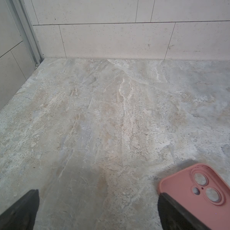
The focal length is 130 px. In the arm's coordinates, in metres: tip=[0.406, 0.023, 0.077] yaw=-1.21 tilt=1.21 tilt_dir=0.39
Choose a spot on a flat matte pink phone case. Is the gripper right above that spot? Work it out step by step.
Flat matte pink phone case: pixel (184, 191)
Where the gripper would land: (101, 215)
Error right in the image ≈ 0.100 m
Error up in the image ≈ 0.020 m
Image right, in the arm's axes = (cos(yaw), sin(yaw)) = (cos(-1.21), sin(-1.21)) = (0.353, -0.936)
Image up, in the arm's axes = (-sin(yaw), cos(yaw)) = (0.936, 0.353)
Move = error right × image right + error up × image up = 0.100 × (0.353, -0.936) + 0.020 × (0.936, 0.353) = (0.054, -0.087) m
Goal = tip + move = (0.406, 0.023) + (0.054, -0.087) = (0.460, -0.064) m
Distance to move = √(0.054² + (-0.087)²) = 0.102 m
Lined up (within 0.02 m)? 0.102 ≥ 0.02, so no
